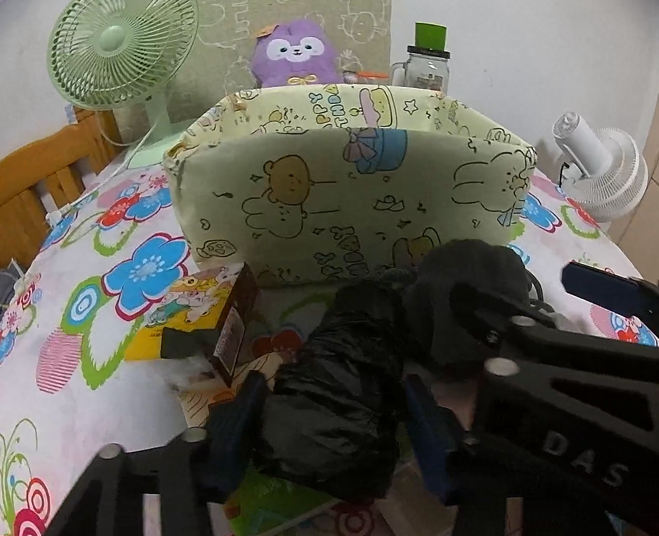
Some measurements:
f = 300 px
### Which of the yellow picture booklet at (181,315) and the purple plush toy at (296,54) is at the front, depth-wise?
A: the yellow picture booklet
B: the purple plush toy
A: the yellow picture booklet

### what depth is the small brown carton at (235,325) at
A: 133 millimetres
B: 70 millimetres
A: 133 millimetres

### Roughly how much farther back than the pale green cartoon-print fabric bin at (347,184) is pixel (135,114)?
A: 208 millimetres
B: 327 millimetres
C: 516 millimetres
B: 327 millimetres

### How far is pixel (193,333) from me, looking through this camera?
A: 218 millimetres
B: 115 millimetres
C: 414 millimetres
D: 61 millimetres
B: 115 millimetres

### please estimate depth for pixel (267,102)
A: 331 millimetres
B: 231 millimetres
B: 231 millimetres

